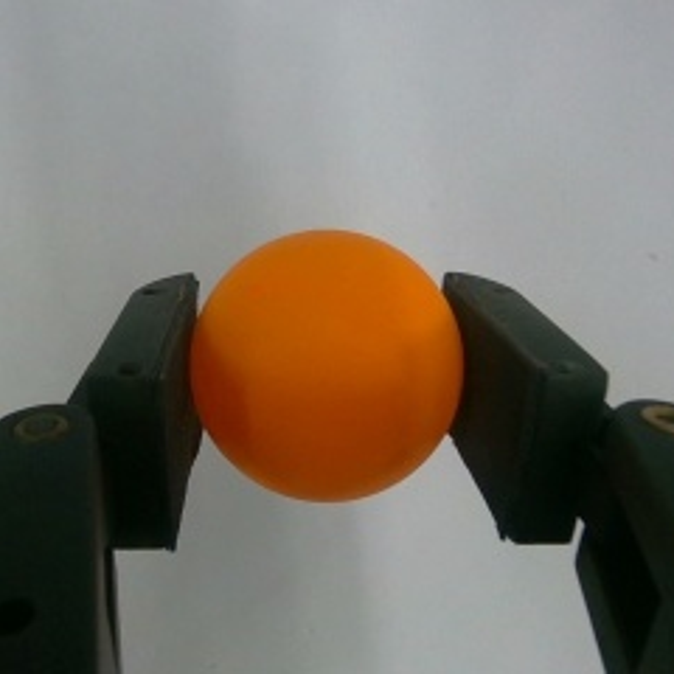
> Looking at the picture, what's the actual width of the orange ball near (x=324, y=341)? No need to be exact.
4 centimetres
